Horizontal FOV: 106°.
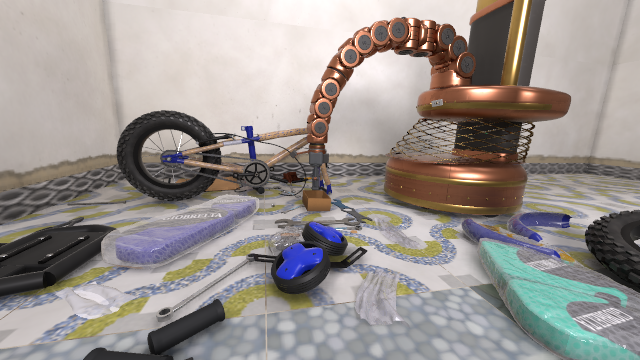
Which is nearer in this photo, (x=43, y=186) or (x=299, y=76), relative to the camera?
(x=43, y=186)

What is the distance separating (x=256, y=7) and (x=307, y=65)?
15.92 inches

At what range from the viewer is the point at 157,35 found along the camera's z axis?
50.59 inches

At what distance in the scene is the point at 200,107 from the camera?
139.7 cm

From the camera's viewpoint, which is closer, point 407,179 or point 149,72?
point 407,179

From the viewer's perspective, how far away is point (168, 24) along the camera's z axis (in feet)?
4.219

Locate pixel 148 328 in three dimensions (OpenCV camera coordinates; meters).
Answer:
(-0.259, 0.225, 0.368)

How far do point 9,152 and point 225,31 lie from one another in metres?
1.044

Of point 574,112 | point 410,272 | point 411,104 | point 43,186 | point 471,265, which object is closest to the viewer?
point 410,272

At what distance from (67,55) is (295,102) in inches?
39.97

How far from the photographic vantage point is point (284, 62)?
1448 millimetres

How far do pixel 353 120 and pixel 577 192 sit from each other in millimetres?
1352

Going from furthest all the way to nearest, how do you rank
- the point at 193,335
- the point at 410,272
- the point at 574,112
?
the point at 574,112 > the point at 410,272 > the point at 193,335

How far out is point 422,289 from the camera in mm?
481

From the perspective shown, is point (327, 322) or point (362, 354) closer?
point (362, 354)

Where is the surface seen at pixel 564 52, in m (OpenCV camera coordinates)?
(1.880, -0.980, 1.873)

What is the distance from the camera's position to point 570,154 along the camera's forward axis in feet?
6.869

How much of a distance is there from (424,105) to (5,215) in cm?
144.5

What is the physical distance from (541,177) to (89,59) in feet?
9.559

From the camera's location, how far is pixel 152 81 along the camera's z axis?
1321mm

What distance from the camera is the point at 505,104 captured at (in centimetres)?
83.9

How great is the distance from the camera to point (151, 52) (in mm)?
1294

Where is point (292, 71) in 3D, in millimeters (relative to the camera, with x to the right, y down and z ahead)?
(-166, -654, 1467)
